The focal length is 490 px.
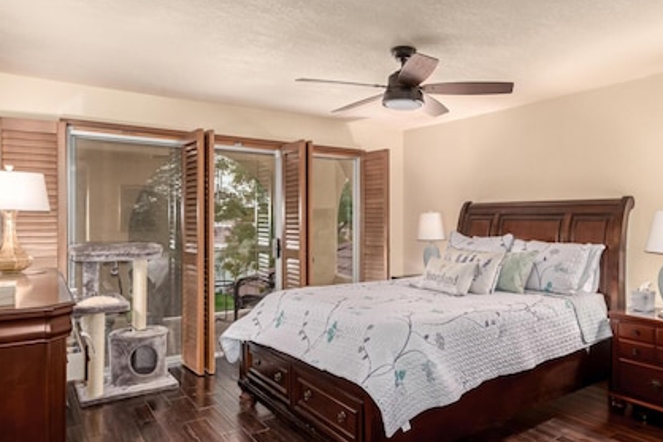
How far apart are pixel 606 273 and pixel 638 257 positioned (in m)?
0.30

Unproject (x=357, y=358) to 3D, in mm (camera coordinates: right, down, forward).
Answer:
(152, 738, 2672)

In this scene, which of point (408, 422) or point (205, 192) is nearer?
point (408, 422)

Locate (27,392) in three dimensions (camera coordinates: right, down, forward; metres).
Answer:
(-1.24, 0.71, 2.25)

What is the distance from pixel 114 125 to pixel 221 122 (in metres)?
0.98

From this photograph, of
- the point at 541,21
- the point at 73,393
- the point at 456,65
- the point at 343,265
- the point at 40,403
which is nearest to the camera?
the point at 40,403

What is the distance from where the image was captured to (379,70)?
3791 mm

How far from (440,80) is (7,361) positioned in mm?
3292

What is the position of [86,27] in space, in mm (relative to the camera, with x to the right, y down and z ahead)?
(-1457, -1175, 3166)

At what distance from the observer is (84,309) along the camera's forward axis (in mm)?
4111

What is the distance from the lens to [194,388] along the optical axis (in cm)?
433

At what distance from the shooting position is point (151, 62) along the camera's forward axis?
382cm

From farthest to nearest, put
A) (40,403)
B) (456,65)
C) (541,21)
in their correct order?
(456,65) > (541,21) > (40,403)

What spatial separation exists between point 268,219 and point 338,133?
1.32 m

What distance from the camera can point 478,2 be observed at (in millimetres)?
2518

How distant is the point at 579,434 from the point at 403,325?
4.96 ft

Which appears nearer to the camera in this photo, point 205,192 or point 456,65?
point 456,65

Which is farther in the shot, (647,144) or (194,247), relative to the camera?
(194,247)

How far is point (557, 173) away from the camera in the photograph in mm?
4425

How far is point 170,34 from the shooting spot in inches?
127

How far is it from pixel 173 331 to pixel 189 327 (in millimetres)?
516

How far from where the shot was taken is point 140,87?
458 cm

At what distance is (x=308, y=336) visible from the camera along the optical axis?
3.12 metres
